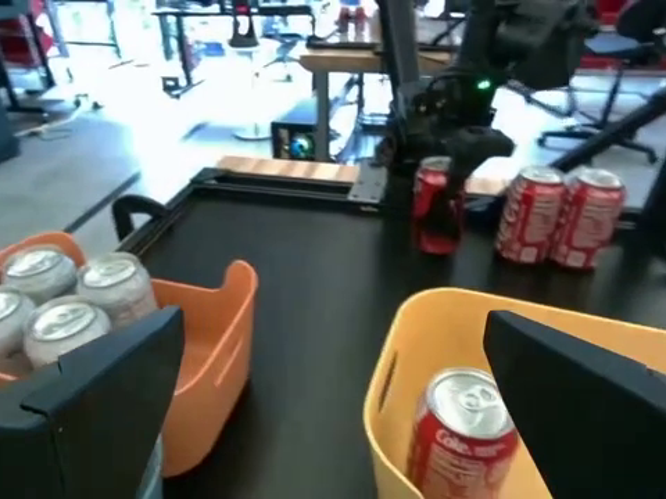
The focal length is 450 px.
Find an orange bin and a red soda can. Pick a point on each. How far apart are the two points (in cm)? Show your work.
Orange bin: pixel (218, 309), depth ≈ 48.9 cm
Red soda can: pixel (536, 191), depth ≈ 56.1 cm
Gap across the image ≈ 41.0 cm
Depth gap = 56.1 - 48.9 = 7.2 cm
Distance = √(gap across the image² + depth gap²) = √(41.0² + 7.2²) = 41.6 cm
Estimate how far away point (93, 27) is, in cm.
459.4
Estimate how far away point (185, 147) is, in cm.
337.1
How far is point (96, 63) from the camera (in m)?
4.845
